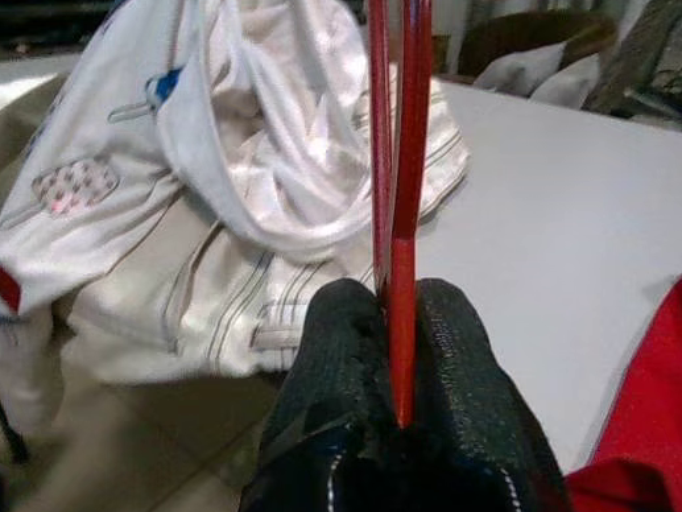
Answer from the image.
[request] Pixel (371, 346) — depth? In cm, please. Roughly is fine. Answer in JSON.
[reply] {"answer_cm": 7}
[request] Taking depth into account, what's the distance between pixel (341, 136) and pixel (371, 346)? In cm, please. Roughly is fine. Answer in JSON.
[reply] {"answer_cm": 31}
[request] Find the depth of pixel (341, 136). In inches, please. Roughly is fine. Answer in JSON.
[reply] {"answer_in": 15}
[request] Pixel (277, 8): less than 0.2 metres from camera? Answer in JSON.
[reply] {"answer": false}
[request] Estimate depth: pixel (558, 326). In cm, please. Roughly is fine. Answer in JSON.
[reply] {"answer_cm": 33}
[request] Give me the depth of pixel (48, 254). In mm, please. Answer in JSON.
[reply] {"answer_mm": 351}
